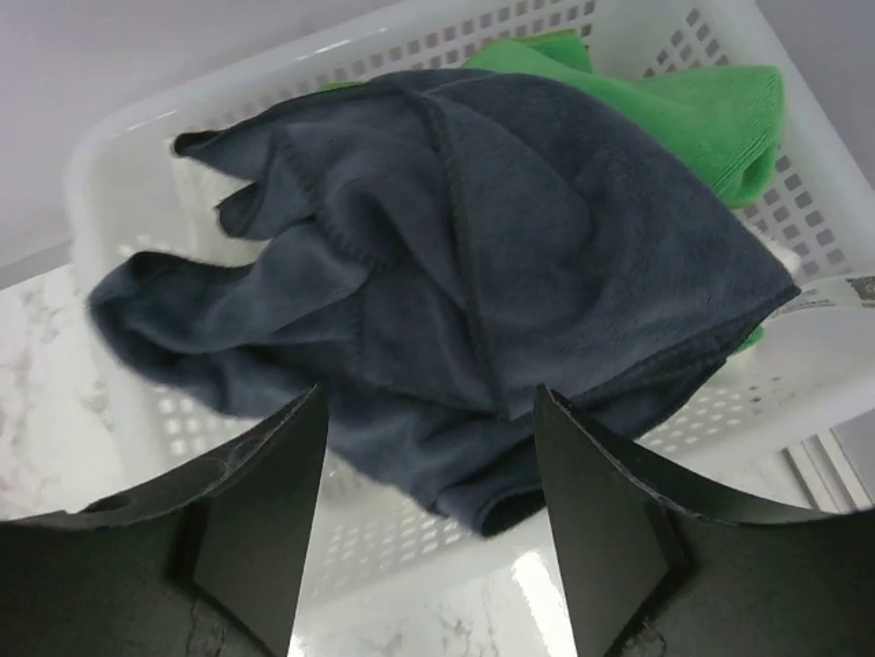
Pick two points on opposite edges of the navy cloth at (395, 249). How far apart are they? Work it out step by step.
True size: about 26.8 cm
Edges: (175, 146), (694, 390)
Size in pixels = sqrt((694 - 175)^2 + (390 - 146)^2) = 573 px
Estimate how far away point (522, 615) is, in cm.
30.9
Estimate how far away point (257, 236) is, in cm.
27.4
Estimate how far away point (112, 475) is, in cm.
33.5
